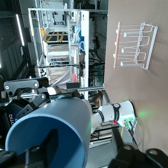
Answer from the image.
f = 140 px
1. As seen in the photo, which lies farther from the camera: the spot at (9,86) or the spot at (115,132)?
The spot at (9,86).
2. Give the 3D distance separating the cup seen at (70,142) and the spot at (27,147).
0.054 meters.
3. How much is the distance from the spot at (9,86) to the spot at (2,115)?
0.056 meters.
4. Estimate the real-world distance between the spot at (115,132) and the spot at (87,116).
0.051 meters.
5. The spot at (96,90) and the cup seen at (70,142): which of them is farther from the lens?
The spot at (96,90).
6. Range to the spot at (27,147)?
0.170 meters.
7. Distance from the spot at (96,90) to the spot at (129,88)?
0.626 meters.
8. Is the separation between the spot at (2,115) and the camera under 0.6 meters? Write 1 for yes and 0 for no.
1
